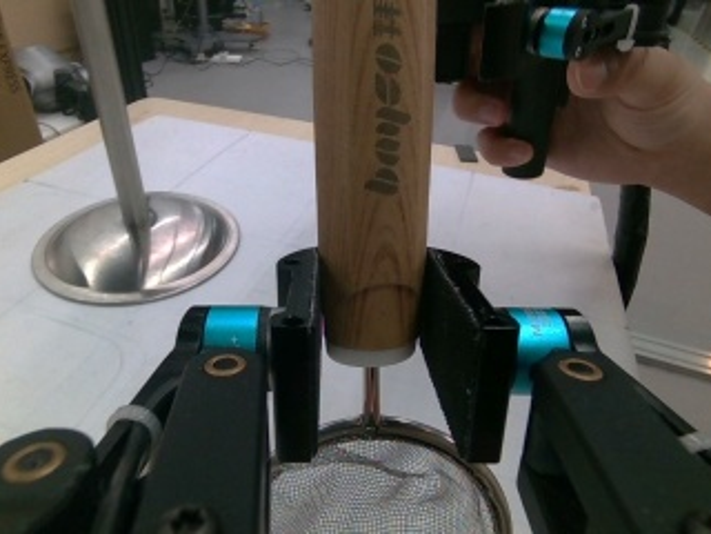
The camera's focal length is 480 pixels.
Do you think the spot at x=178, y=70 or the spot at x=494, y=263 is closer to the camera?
spot at x=494, y=263
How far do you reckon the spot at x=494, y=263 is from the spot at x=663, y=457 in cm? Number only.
33.4
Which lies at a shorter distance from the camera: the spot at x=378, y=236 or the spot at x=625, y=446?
spot at x=625, y=446
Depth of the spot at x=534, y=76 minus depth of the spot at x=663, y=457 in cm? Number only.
17.4
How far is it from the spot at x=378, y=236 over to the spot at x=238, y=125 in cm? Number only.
56.1
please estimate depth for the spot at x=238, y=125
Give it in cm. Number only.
59.7
